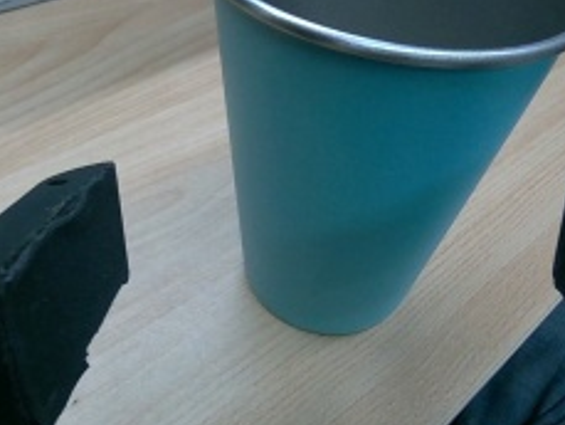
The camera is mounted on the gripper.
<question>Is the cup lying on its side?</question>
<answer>No, it is upright.</answer>
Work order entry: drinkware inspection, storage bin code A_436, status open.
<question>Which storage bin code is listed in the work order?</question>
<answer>The storage bin code is A_436.</answer>
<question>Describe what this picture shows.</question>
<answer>A teal cup with a silver rim stands on a light wood-grain surface, with dark gripper fingers at the left and right edges.</answer>
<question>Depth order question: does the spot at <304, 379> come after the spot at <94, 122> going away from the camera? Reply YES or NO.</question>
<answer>NO.</answer>
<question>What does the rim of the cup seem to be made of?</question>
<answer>Shiny metal</answer>
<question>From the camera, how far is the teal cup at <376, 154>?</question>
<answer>I'd estimate 10.8 cm.</answer>
